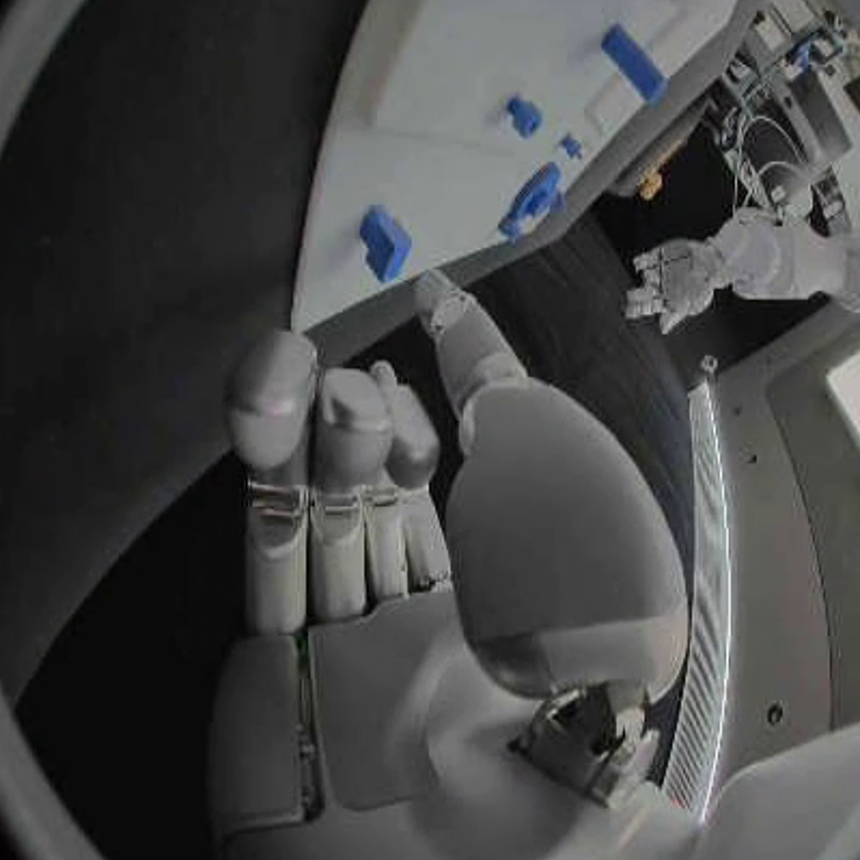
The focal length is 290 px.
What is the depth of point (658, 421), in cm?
141.6
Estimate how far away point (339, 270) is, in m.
0.144
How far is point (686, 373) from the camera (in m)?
2.327
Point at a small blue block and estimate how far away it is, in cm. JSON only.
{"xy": [386, 242], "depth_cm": 11.9}
